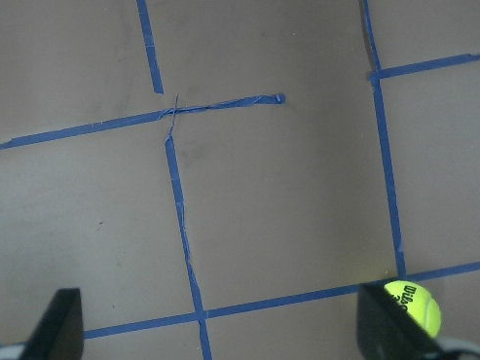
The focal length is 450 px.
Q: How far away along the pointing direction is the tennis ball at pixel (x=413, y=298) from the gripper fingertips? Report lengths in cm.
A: 30.6cm
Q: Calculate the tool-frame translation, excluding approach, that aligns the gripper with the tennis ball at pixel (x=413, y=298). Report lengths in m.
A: right: 0.229m, down: 0.149m
